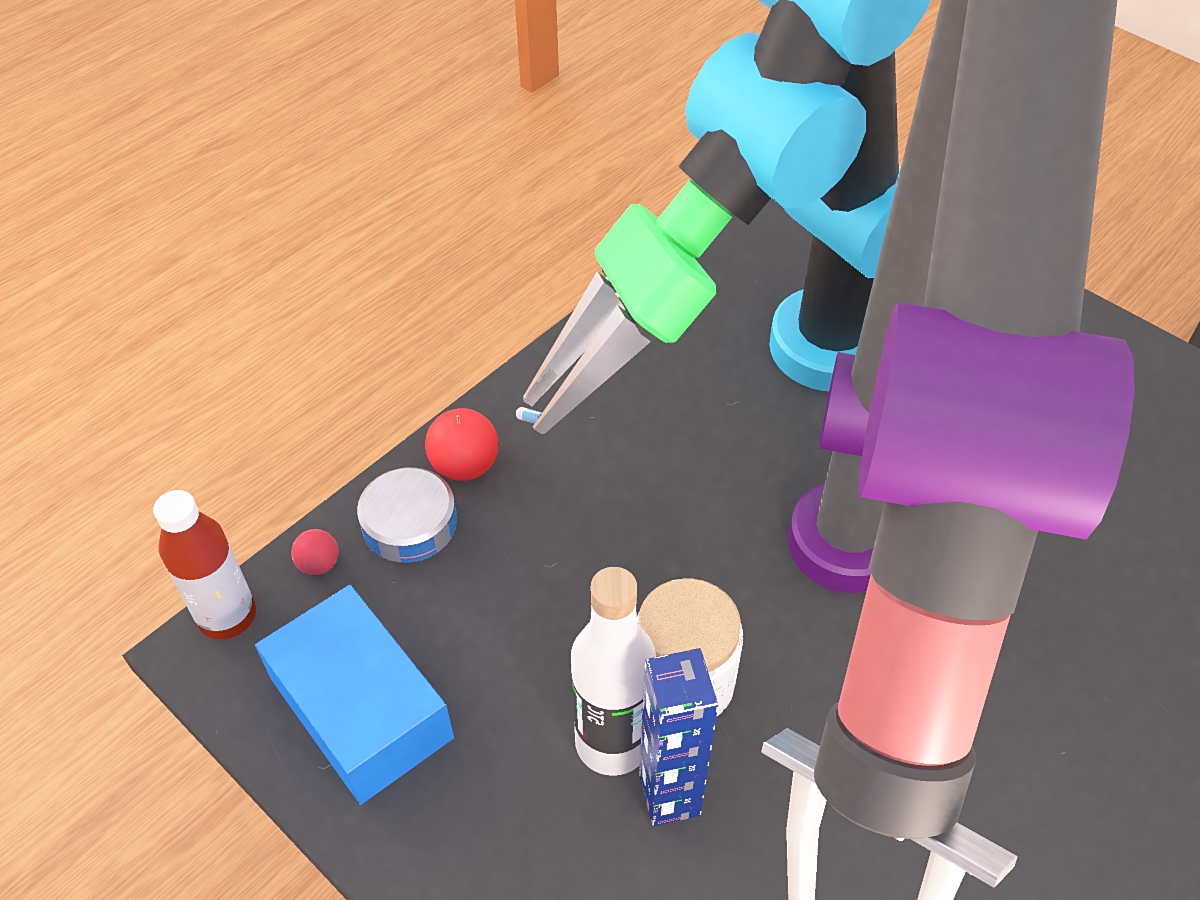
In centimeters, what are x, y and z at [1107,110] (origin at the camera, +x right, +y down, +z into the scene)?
(106.2, -71.1, 252.1)

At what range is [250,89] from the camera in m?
2.582

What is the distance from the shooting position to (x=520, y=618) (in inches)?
40.45

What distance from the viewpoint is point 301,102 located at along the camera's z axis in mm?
2553

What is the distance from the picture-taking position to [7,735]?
1.667 metres

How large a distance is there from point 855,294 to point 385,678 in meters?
0.543

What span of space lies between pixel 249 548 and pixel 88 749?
0.367m

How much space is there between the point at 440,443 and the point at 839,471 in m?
0.354

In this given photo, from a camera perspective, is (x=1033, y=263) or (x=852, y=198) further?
(x=852, y=198)

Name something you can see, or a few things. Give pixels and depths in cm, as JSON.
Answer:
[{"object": "box", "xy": [676, 735], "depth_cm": 79.4}, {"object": "bottle", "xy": [610, 676], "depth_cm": 82.3}]

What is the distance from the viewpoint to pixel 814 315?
114.7 centimetres

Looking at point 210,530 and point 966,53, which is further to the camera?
point 210,530

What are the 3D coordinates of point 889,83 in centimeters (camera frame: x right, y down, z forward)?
(22.0, -27.8, 91.4)

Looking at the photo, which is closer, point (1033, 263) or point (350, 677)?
point (1033, 263)

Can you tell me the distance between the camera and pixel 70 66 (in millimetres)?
2637

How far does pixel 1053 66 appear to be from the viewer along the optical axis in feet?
1.507

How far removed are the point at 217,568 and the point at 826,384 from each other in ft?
1.929

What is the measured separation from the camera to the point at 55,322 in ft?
7.076
